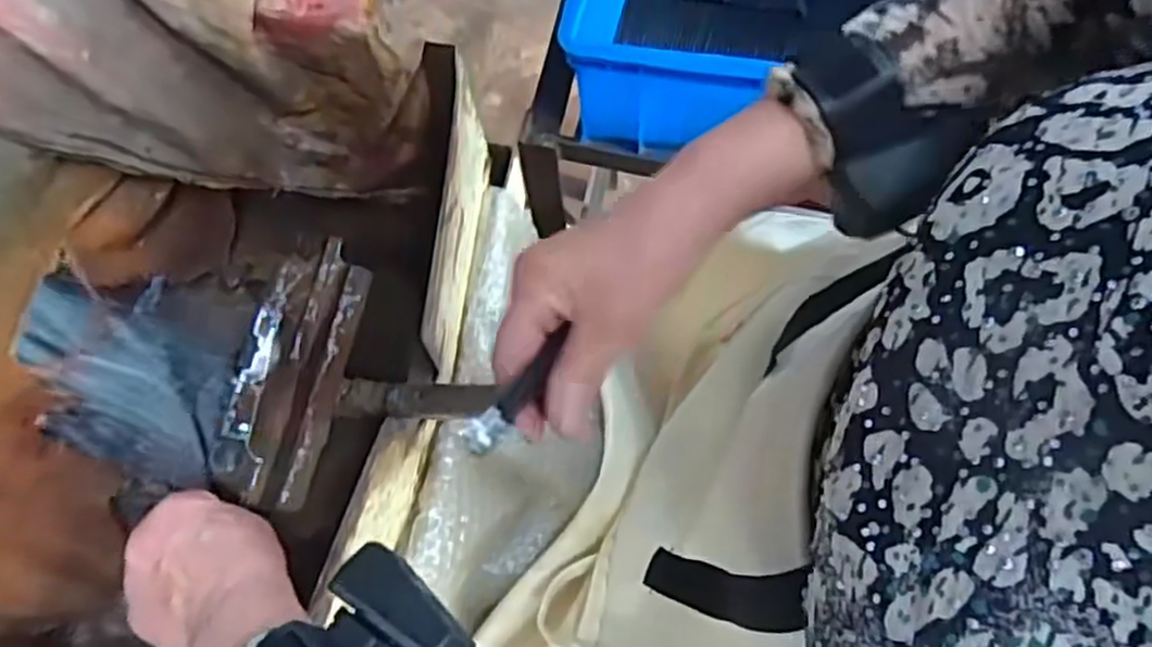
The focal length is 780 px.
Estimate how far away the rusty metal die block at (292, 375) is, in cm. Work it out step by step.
Opposite edges: (332, 240), (252, 507)
Actual span ≈ 16.9 cm
Span in pixels = √((332 − 252)² + (507 − 240)²) = 279 px
Distance = focal length × actual span / span in pixels = 780 × 16.9 / 279 = 47.2 cm
